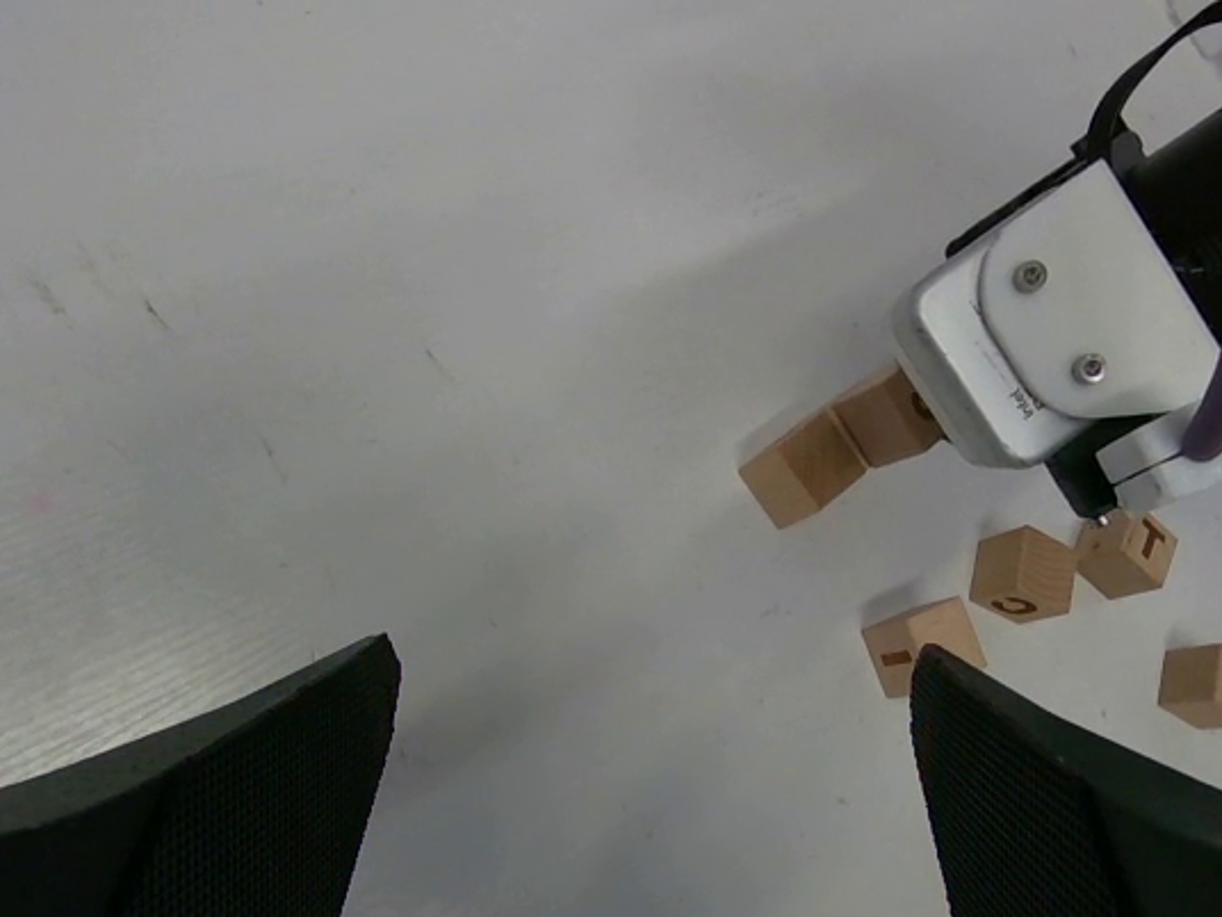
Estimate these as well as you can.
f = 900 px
Q: Considering the location of the plain wood block near (1211, 690), what displacement along the camera's left/right, up/down and forward/back would the plain wood cube near (1022, 580) need to reach it?
A: Right: 10.0 cm; down: 5.1 cm; forward: 3.5 cm.
Q: With an aperture of 2 cm, is the gripper too narrow for the plain wood cube near (1022, 580)?
A: Yes.
